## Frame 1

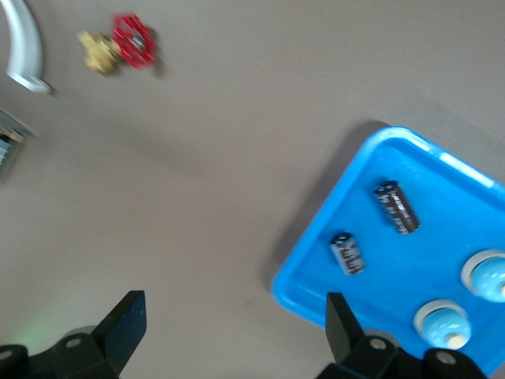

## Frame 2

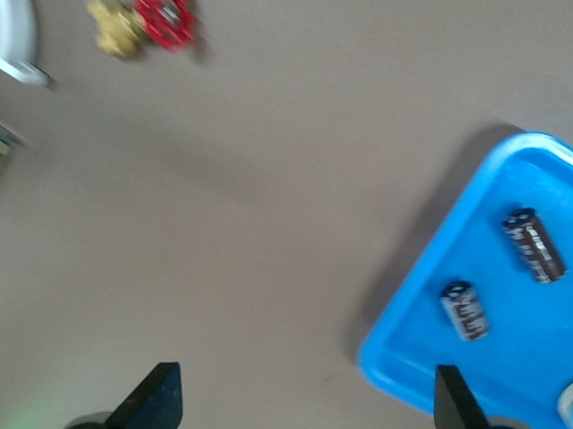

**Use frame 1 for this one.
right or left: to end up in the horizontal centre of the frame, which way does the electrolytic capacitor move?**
left

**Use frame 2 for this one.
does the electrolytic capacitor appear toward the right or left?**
right

